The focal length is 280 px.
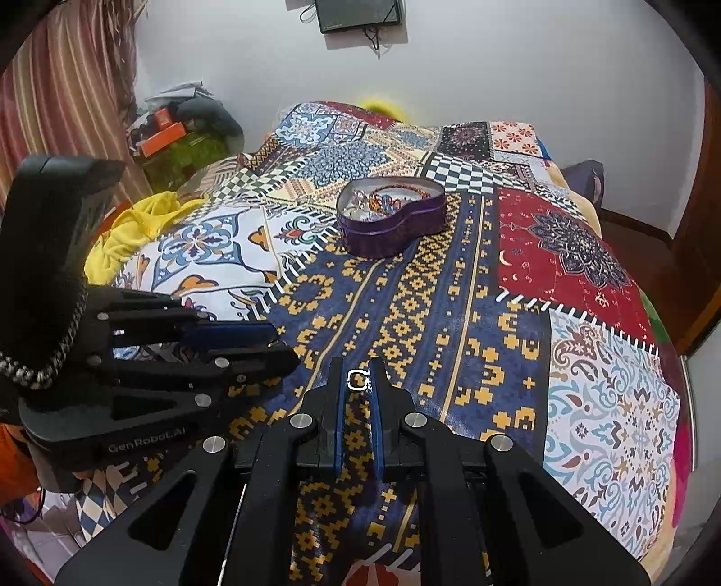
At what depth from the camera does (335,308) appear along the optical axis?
18.2 centimetres

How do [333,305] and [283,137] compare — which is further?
[283,137]

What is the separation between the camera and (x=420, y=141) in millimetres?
626

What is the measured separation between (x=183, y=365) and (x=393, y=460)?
9.4 centimetres

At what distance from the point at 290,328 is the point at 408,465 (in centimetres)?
12.8

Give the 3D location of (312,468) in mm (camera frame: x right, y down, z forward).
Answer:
(-10, 46, 65)

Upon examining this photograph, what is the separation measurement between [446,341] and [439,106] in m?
1.415

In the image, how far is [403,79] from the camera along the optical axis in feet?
3.417

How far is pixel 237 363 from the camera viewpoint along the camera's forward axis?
0.127m

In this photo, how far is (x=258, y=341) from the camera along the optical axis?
16.0cm

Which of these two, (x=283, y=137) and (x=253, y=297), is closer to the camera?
(x=253, y=297)

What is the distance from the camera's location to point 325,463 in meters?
0.066

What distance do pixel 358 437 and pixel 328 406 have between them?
4.4 centimetres

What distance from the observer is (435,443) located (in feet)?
0.225

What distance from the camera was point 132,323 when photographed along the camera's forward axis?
0.379ft

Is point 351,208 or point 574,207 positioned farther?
point 574,207

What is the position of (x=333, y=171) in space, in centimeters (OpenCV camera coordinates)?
(-2.3, -16.7, 34.1)
